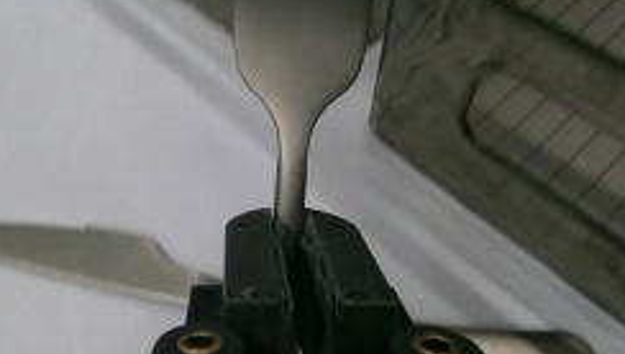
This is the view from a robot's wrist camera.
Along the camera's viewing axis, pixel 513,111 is 8.4 inches out.
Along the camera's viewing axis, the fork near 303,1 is 3.3 inches out.
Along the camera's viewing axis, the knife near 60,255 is 7.1 inches out.
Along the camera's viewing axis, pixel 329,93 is 3.4 inches out.
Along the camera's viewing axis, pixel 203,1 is 9.2 inches out.
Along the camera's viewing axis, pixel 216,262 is 7.1 inches out.
